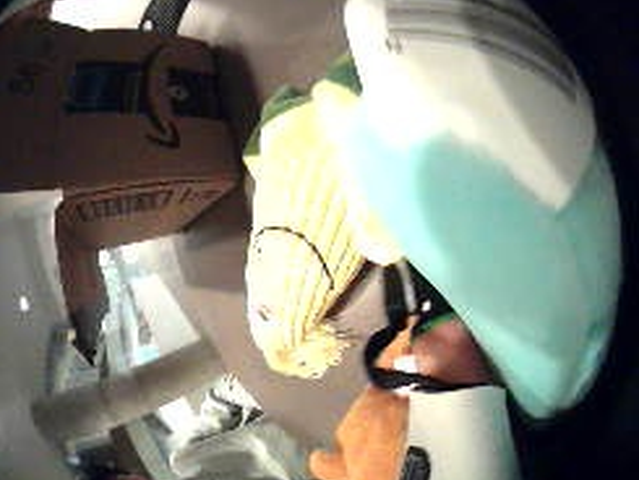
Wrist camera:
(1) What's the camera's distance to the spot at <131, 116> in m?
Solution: 0.101 meters
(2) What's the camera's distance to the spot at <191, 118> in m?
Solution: 0.149 meters
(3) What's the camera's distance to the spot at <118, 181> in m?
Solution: 0.093 meters
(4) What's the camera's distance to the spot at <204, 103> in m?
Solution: 0.163 meters
